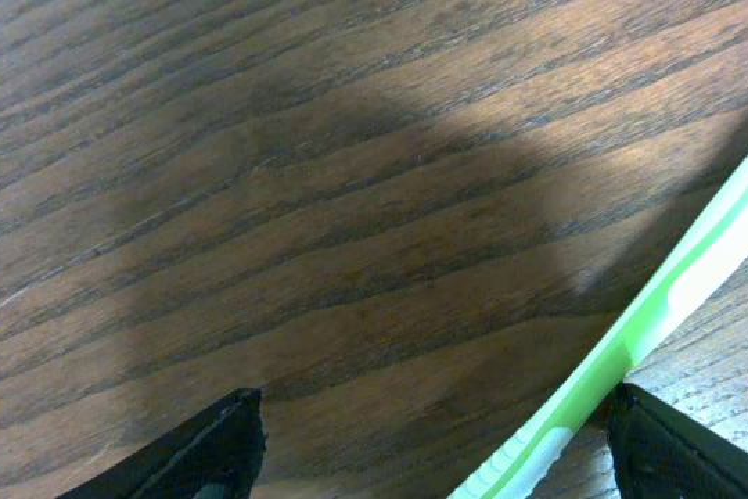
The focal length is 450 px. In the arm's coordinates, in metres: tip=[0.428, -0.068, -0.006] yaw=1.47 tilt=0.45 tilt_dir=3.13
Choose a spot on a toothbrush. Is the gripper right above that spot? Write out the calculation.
Toothbrush: at (736, 221)
Where the gripper would land: (424, 400)
Gap right in the image ≈ 0.064 m
Gap up in the image ≈ 0.041 m
Image right, in the arm's axes = (cos(yaw), sin(yaw)) = (cos(1.47), sin(1.47)) = (0.101, 0.995)
Image up, in the arm's axes = (-sin(yaw), cos(yaw)) = (-0.995, 0.101)
Move = gap right * image right + gap up * image up = 0.064 * (0.101, 0.995) + 0.041 * (-0.995, 0.101) = (-0.034, 0.068) m
Target = tip + move = (0.428, -0.068) + (-0.034, 0.068) = (0.394, 0.000) m
Length of the move = sqrt((-0.034)^2 + 0.068^2) = 0.076 m
Lined up (within 0.02 m)? 0.076 >= 0.02, so no
